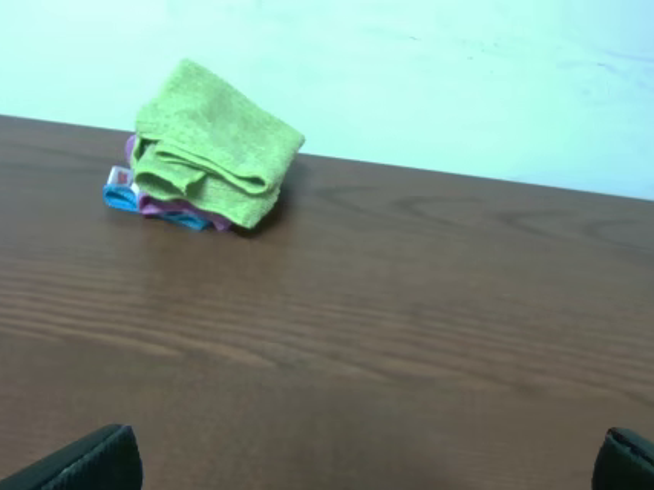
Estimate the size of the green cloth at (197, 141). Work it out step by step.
Physical size ~ 12.9 cm
Edges: (139, 112), (280, 183)
Size in pixels = sqrt((280 - 139)**2 + (183 - 112)**2) = 158 px
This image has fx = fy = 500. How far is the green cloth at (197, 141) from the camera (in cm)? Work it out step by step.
Depth = focal length * physical size / size in pixels = 500 * 12.9 / 158 = 40.8 cm
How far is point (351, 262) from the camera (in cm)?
43.5
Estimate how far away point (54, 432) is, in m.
0.27
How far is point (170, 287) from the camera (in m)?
0.38
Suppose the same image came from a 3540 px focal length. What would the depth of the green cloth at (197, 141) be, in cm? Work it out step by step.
Depth = focal length * physical size / size in pixels = 3540 * 12.9 / 158 = 289.0 cm
